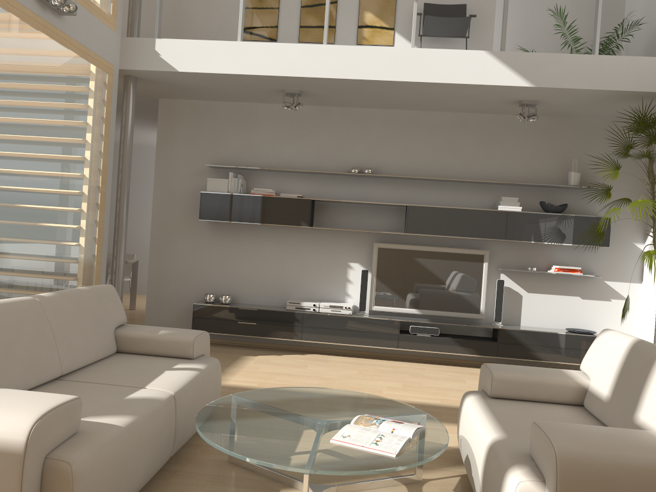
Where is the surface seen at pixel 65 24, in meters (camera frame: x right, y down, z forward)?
(-2.04, -1.72, 4.41)

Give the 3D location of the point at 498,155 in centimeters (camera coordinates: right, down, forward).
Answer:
(183, -96, 608)

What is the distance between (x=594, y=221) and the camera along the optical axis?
5709mm

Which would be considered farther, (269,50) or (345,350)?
(345,350)

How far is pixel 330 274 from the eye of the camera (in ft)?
20.5

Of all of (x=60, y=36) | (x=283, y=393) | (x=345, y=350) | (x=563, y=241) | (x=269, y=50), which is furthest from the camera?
(x=345, y=350)

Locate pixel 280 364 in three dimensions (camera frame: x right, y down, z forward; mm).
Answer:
(-462, 1149, 5495)

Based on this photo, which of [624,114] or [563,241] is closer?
[624,114]

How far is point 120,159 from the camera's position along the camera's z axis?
5.53m

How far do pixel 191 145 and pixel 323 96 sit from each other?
1644 mm

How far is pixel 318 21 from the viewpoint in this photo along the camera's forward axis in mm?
6244

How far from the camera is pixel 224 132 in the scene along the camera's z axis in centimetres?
635

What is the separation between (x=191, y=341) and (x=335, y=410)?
1.14 meters

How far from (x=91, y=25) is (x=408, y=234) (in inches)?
140

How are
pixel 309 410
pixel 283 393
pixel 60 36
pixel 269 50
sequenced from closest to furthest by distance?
pixel 309 410, pixel 283 393, pixel 60 36, pixel 269 50

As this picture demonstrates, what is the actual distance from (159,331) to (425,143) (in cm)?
368

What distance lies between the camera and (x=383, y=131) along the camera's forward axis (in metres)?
6.19

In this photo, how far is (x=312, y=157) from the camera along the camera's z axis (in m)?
6.27

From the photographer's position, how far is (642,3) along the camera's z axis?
652 cm

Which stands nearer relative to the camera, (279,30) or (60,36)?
(60,36)

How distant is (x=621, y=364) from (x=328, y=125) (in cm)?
419

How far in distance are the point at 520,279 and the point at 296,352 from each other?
8.30 ft

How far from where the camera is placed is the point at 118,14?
525cm
